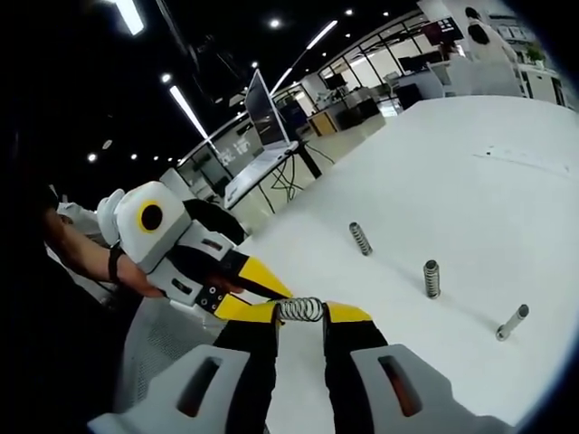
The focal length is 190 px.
- Less than 500mm from the camera: is that where point 390,220 is? Answer yes or no.
= Yes.
- Point to a spring, then give the depth in millimetres.
= 300,308, 115mm
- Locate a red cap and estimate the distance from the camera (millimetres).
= Not found.
- Camera distance of point 394,202 (millimetres)? Digits only.
= 319
